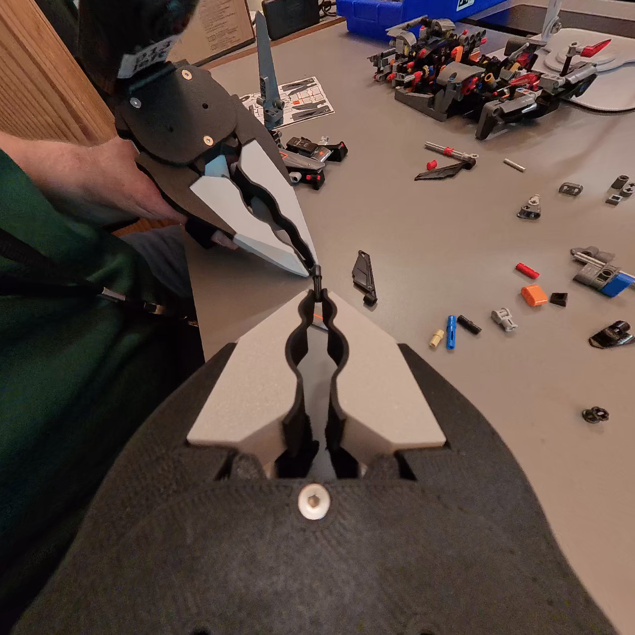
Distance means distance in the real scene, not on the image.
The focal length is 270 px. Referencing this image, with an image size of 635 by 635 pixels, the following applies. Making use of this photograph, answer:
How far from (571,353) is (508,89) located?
0.31 meters

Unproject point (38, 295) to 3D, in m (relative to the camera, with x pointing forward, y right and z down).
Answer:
(0.149, -0.157, -0.012)

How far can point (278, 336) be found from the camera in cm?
9.7

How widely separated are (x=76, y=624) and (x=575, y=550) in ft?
0.59

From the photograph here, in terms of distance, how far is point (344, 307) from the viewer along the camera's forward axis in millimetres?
115

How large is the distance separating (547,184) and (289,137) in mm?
307

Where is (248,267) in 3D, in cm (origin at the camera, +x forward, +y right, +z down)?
(24.9, -6.4, -4.7)

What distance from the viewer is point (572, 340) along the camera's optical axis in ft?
0.55

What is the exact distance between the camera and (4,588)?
5.63 inches

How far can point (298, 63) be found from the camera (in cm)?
52.1

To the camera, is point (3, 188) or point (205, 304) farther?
point (205, 304)

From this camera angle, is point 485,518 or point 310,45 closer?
point 485,518

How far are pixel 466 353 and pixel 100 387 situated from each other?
9.20 inches

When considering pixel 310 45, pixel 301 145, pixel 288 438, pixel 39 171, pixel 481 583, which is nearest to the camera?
pixel 481 583

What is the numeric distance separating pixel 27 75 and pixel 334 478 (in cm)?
77.5

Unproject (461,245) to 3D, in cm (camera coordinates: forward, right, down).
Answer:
(22.1, 12.0, -5.9)

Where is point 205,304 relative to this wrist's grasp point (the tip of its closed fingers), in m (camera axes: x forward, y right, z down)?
(0.080, -0.098, 0.003)

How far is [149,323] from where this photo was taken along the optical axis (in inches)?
8.17

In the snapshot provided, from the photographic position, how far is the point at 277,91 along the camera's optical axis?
0.981 feet

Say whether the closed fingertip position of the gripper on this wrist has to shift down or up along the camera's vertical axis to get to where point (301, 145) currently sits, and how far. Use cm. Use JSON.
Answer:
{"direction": "up", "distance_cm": 17.9}

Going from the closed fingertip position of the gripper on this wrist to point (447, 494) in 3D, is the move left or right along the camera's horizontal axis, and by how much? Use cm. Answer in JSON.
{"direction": "right", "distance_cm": 2.6}

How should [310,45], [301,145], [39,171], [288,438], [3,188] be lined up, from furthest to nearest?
[310,45]
[301,145]
[39,171]
[3,188]
[288,438]

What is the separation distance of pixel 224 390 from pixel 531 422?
0.544 feet

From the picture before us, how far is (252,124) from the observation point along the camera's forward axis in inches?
7.78

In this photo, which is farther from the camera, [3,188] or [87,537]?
[3,188]

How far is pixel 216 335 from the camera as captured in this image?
0.21m

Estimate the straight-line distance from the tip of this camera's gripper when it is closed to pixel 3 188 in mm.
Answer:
192
